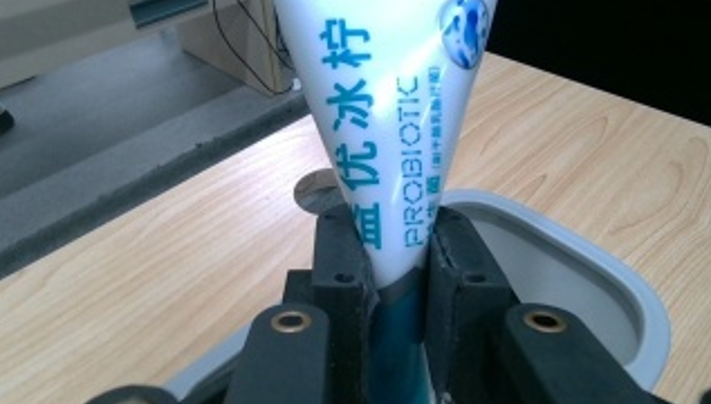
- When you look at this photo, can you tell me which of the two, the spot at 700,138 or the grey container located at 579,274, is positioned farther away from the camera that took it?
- The spot at 700,138.
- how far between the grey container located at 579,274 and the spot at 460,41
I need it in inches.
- 3.5 inches.
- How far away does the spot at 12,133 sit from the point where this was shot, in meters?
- 1.428 meters.
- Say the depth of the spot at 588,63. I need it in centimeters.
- 95.1 centimeters.
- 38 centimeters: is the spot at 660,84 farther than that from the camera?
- Yes.
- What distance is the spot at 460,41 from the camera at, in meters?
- 0.083 meters.
